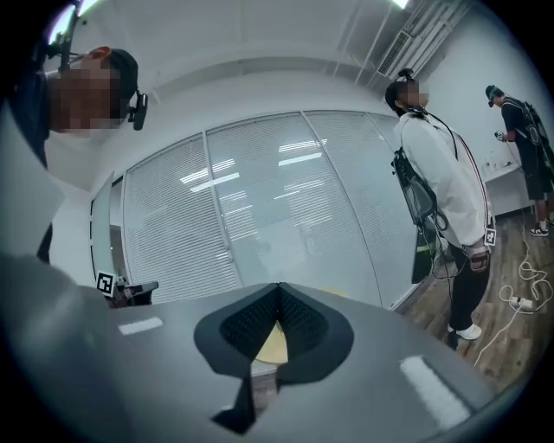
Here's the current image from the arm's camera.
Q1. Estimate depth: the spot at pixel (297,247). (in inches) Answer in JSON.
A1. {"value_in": 38.2}

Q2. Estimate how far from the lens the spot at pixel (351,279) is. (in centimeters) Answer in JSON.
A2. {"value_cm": 94.8}

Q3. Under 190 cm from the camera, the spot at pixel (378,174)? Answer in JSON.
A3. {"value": true}

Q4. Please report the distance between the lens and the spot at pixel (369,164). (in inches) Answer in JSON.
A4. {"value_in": 46.2}

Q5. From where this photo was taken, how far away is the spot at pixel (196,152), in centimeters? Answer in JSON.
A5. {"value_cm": 107.3}

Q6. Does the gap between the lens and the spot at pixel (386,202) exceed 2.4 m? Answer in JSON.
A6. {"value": false}

